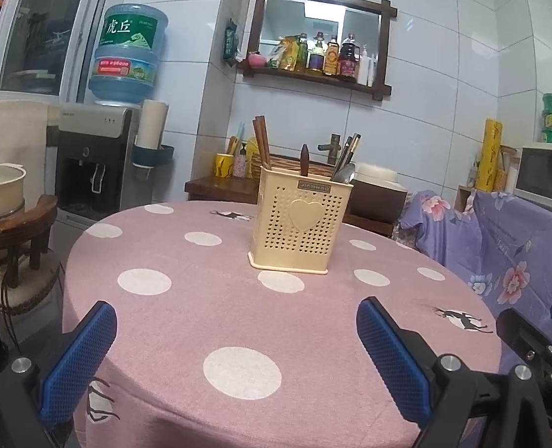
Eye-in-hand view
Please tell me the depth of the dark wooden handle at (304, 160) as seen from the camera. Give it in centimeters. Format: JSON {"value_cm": 49.2}
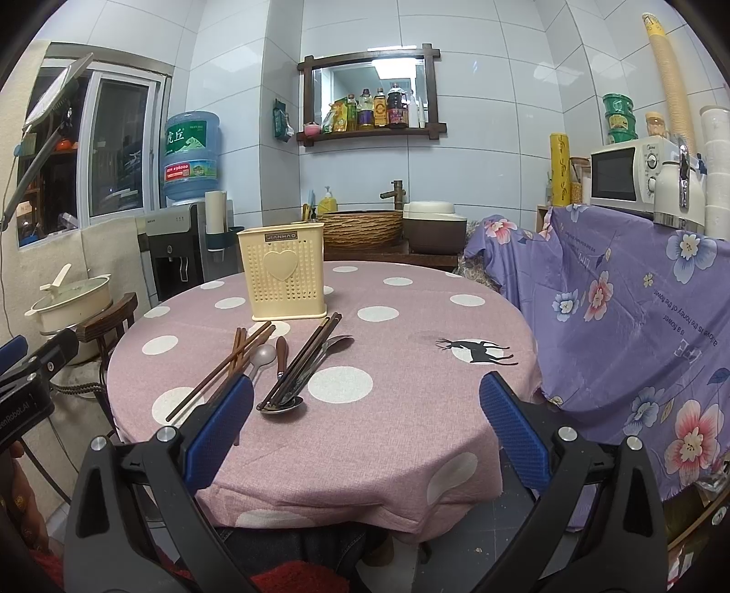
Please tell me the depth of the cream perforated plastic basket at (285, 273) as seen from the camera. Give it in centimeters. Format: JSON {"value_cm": 44.3}
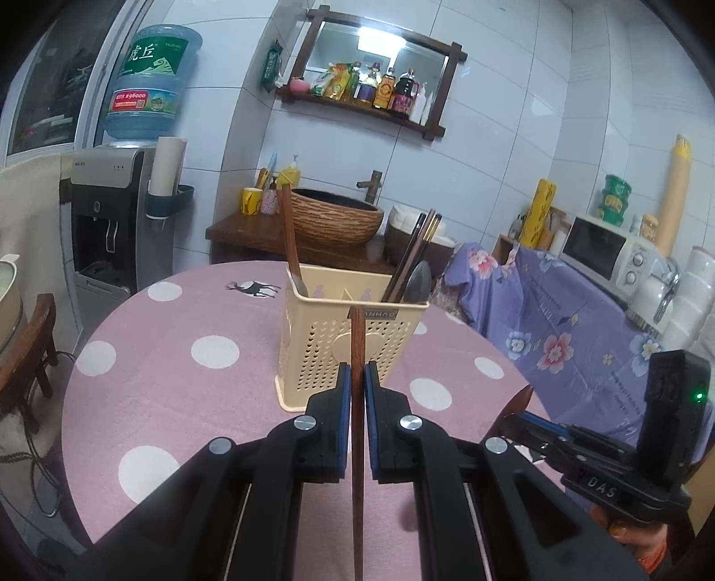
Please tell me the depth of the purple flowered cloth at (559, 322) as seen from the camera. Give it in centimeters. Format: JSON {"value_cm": 80.8}
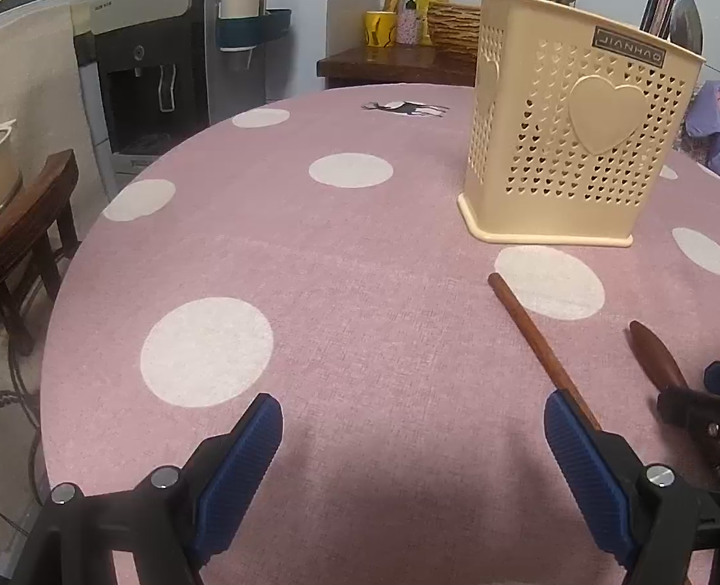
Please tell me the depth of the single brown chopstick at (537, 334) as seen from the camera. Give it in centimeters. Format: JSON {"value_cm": 18.2}
